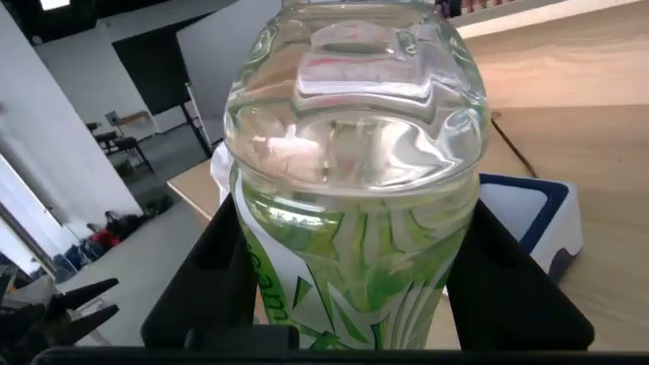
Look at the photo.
Operator: Compare the depth of pixel (596, 115) and pixel (638, 244); which is closer to the camera?
Robot: pixel (638, 244)
Operator: How far is pixel (551, 119) from where the picture was taken?
Robot: 524 mm
Operator: Order pixel (644, 139) and pixel (488, 195) by distance to the camera: which is closest?
Robot: pixel (488, 195)
Operator: For this image, determine the depth of pixel (571, 286).
Robot: 274 mm
Operator: From this vantage point, how far off is pixel (536, 16)?
Robot: 428 mm
Operator: Find the distance between pixel (596, 115) and pixel (488, 195).
Robot: 325 mm
Operator: Give an estimate of the distance between pixel (551, 119) and pixel (638, 244).
Robot: 301 mm
